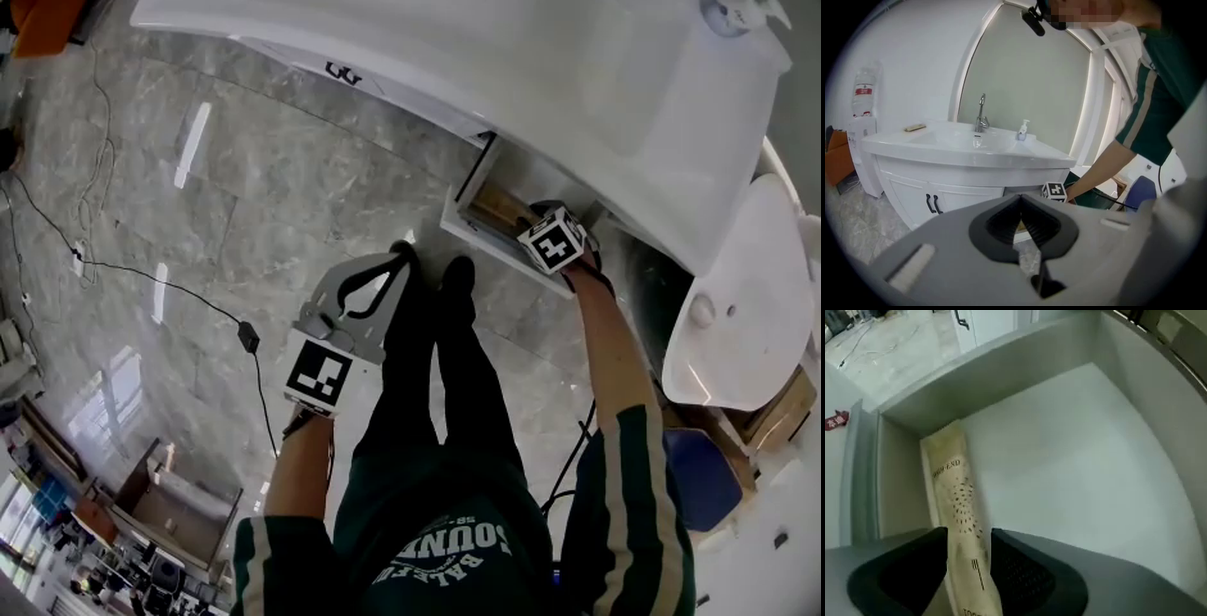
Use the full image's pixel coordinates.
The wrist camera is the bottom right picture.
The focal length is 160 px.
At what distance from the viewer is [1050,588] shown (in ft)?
0.183

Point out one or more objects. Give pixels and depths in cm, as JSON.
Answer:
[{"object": "long tan toothbrush packet", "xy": [956, 514], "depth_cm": 12.0}]

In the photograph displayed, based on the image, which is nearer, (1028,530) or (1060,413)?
(1028,530)

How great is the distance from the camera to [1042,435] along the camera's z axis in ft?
0.452

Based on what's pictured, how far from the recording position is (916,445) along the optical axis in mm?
137

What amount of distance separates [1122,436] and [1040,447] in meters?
0.070

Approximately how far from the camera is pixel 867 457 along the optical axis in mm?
81

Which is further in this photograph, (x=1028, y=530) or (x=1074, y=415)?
(x=1074, y=415)

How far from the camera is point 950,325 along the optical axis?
1171 mm

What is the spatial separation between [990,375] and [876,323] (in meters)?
3.200

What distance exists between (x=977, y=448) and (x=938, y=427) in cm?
4.9

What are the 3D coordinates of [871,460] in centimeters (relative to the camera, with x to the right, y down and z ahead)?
(-9.8, 0.0, 8.3)

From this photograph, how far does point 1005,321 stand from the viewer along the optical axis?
136 millimetres

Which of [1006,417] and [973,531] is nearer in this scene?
[973,531]

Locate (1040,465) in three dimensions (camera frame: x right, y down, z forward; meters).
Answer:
(0.019, 0.002, 0.130)

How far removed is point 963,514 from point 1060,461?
0.085m

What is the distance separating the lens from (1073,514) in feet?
0.382

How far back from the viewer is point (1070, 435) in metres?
0.136
